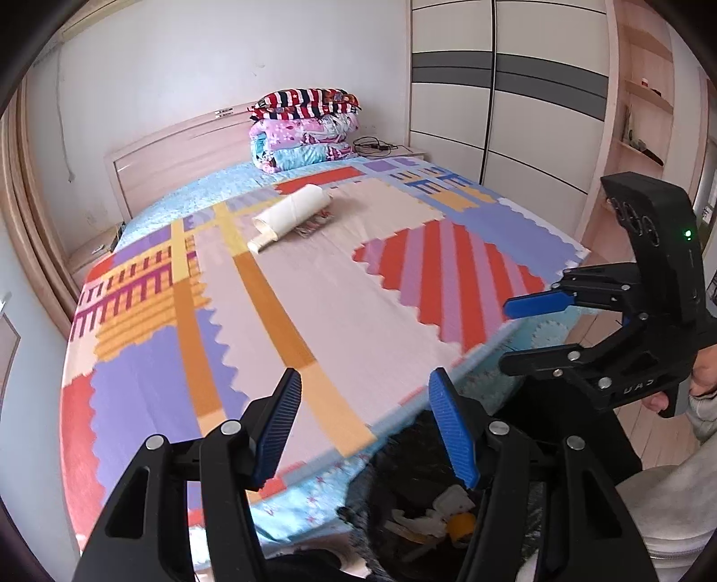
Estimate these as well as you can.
Q: Which has the larger depth value, the headboard @ (179, 151) or the spot @ (313, 226)?
A: headboard
Q: what's the real distance point (373, 78) to the black-lined trash bin @ (381, 505)
Use cm. Leave out the unit.
A: 250.6
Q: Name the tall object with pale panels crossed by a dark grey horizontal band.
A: A wardrobe with sliding doors
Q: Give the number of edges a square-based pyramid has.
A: Eight
Q: Check whether the distance from the camera to the white paper roll @ (291, 212) is below 70 cm.
A: yes
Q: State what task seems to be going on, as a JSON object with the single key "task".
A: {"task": "clearing items off the bed and putting rubbish in the bin"}
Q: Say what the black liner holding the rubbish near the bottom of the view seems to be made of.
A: Thin plastic
Q: Tell me the distance from the viewpoint to point (566, 205). Use cm. Leave out the unit.
A: 132.1
